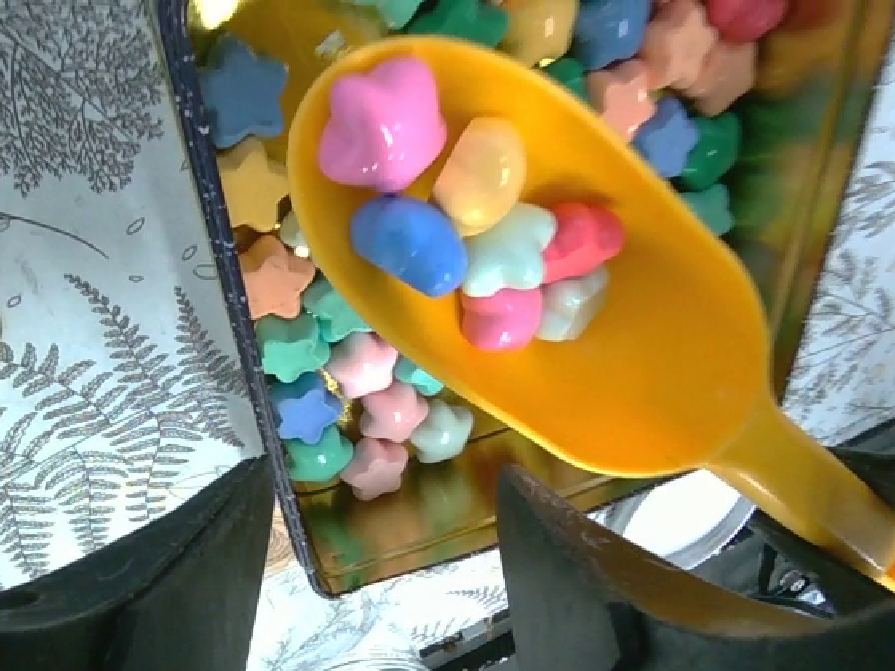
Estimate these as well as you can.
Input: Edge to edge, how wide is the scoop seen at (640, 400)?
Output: 5.9 cm
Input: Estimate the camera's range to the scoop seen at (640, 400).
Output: 17.0 cm
